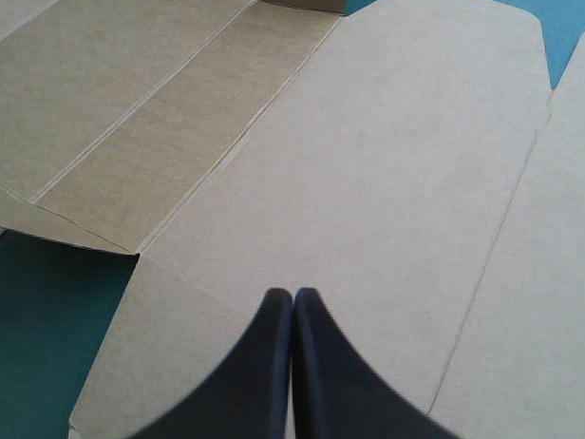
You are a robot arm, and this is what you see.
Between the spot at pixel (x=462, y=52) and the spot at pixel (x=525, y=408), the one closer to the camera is the spot at pixel (x=525, y=408).
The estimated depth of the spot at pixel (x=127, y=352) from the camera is 25.9 cm.
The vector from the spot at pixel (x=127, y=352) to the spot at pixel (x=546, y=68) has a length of 37.5 cm.
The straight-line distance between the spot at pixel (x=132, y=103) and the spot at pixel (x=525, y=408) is 33.0 cm.
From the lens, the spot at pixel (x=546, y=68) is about 38.2 cm away.
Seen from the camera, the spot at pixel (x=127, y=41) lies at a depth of 40.9 cm.
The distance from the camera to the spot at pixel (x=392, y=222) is 30.3 cm.
